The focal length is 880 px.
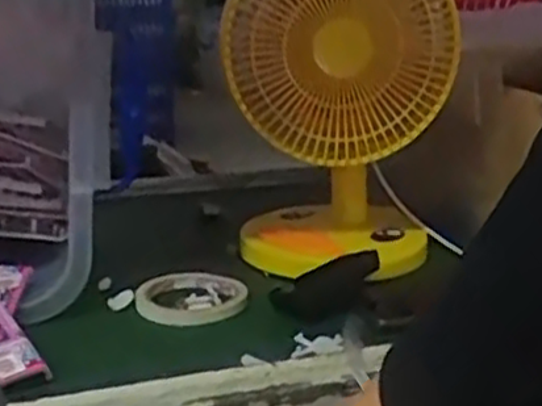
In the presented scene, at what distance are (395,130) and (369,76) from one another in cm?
5.7

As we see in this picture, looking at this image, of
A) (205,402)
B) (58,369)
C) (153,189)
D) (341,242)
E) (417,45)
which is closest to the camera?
(205,402)

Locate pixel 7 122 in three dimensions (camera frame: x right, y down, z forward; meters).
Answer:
(-0.256, -0.078, 0.874)

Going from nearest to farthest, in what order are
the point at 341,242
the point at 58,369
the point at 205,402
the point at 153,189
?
1. the point at 205,402
2. the point at 58,369
3. the point at 341,242
4. the point at 153,189

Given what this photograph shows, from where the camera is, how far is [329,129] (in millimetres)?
820

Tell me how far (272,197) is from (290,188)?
1.26 inches

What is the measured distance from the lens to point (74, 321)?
765 mm

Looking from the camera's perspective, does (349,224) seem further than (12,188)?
Yes

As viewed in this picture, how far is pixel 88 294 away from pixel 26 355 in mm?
119

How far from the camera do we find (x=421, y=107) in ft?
2.715

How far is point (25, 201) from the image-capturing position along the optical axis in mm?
878

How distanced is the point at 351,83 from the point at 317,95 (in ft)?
0.113

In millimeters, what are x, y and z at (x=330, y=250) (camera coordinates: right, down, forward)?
(62, 49, 917)

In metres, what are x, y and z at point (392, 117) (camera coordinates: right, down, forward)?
(0.114, -0.080, 0.824)

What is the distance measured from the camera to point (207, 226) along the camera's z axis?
40.31 inches

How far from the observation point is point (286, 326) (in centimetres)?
76.3

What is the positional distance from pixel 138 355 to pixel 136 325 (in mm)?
50

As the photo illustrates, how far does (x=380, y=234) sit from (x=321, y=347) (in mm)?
242

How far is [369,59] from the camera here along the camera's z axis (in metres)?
0.809

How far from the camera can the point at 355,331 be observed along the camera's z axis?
0.735 meters

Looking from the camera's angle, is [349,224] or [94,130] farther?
[349,224]

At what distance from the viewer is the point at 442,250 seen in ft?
2.953

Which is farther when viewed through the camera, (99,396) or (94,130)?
(94,130)
